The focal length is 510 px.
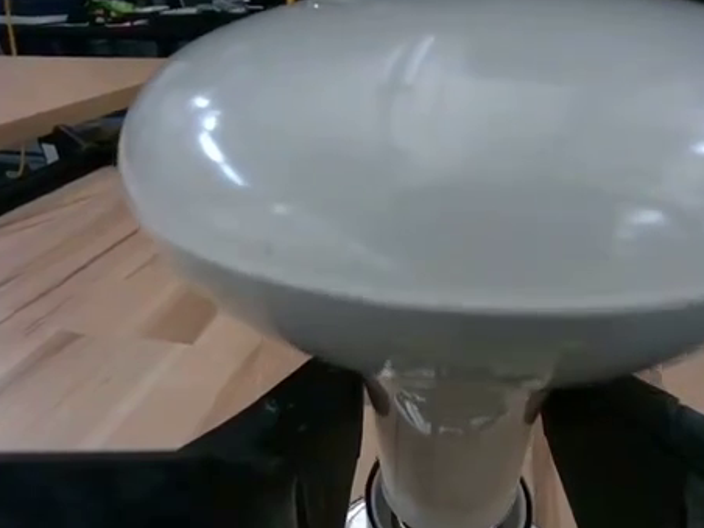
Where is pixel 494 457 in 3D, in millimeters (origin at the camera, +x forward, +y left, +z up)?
(88, -26, -35)

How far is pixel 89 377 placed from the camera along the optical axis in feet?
0.919

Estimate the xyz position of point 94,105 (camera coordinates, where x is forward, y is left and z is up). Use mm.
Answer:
(674, 329, 204)

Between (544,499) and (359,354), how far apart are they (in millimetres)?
185

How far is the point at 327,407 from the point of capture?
0.243ft

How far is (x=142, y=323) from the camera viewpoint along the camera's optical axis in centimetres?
32.3

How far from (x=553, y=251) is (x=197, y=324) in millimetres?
293

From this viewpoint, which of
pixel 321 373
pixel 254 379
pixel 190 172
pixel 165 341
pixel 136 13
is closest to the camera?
pixel 190 172

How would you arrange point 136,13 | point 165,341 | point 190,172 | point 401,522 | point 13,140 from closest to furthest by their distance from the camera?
point 190,172
point 401,522
point 165,341
point 13,140
point 136,13

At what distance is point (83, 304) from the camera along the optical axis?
34.3 cm

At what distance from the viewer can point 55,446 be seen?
24.0 centimetres

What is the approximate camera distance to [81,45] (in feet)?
5.852

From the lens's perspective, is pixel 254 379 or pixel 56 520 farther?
pixel 254 379

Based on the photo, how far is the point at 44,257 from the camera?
1.323 ft

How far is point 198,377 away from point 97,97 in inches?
21.69

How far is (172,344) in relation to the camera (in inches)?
11.90

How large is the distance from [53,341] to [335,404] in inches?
11.41

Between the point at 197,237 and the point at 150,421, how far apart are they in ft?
0.724

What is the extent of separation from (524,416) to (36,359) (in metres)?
0.298

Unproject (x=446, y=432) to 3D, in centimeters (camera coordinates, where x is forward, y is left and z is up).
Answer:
(8.3, -1.6, -2.8)

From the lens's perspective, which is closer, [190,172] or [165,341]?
[190,172]

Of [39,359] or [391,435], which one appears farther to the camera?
[39,359]

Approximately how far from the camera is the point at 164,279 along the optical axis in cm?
36.7
